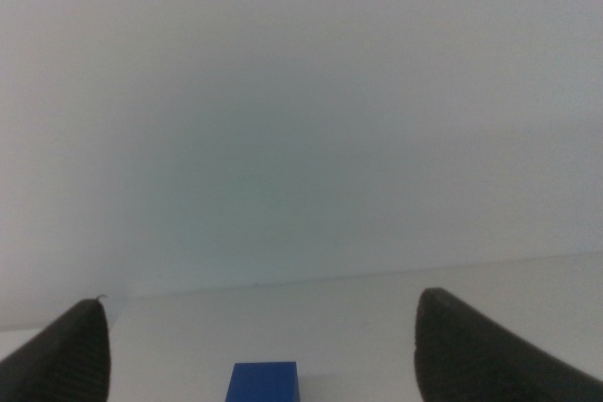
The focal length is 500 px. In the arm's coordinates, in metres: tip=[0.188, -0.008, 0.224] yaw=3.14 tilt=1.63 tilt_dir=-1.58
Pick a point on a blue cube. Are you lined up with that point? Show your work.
Blue cube: at (264, 383)
Spot straight below the gripper: below the image
Error right in the image ~ -0.005 m
Error up in the image ~ 0.218 m
Image right, in the arm's axes = (cos(yaw), sin(yaw)) = (cos(3.14), sin(3.14)) = (-1.000, 0.002)
Image up, in the arm's axes = (-sin(yaw), cos(yaw)) = (-0.002, -1.000)
Move = error right * image right + error up * image up = -0.005 * (-1.000, 0.002) + 0.218 * (-0.002, -1.000) = (0.005, -0.218) m
Goal = tip + move = (0.188, -0.008) + (0.005, -0.218) = (0.193, -0.226) m
Length of the move = sqrt(0.005**2 + (-0.218)**2) = 0.218 m
Lined up (within 0.02 m)? 0.218 >= 0.02, so no
